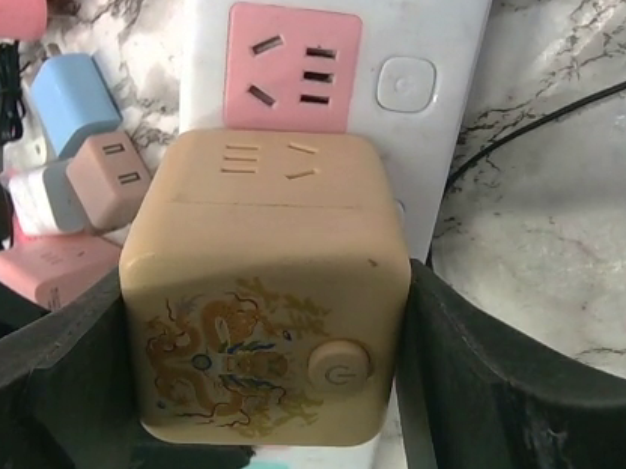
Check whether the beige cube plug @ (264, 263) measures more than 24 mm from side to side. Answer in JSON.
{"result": true}
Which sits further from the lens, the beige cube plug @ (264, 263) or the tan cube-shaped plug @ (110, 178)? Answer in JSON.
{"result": "tan cube-shaped plug"}
